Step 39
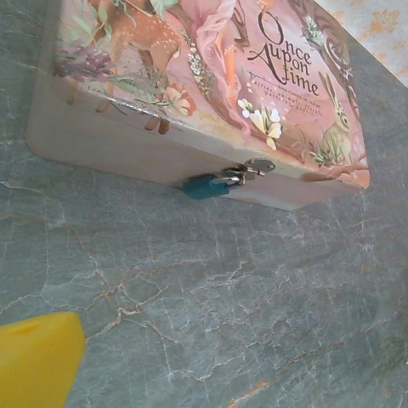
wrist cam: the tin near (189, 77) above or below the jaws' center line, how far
Up by 5.6 cm.

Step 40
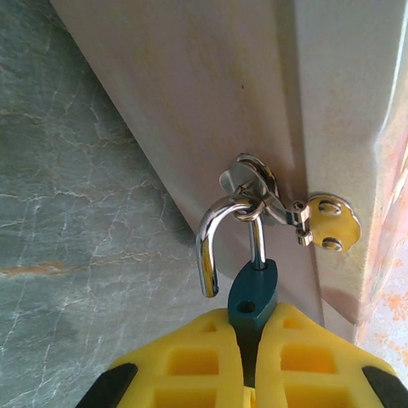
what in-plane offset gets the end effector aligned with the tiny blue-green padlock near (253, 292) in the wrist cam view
Right by 0.1 cm and up by 1.6 cm.

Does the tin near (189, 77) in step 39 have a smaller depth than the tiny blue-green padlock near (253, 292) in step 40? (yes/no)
No.

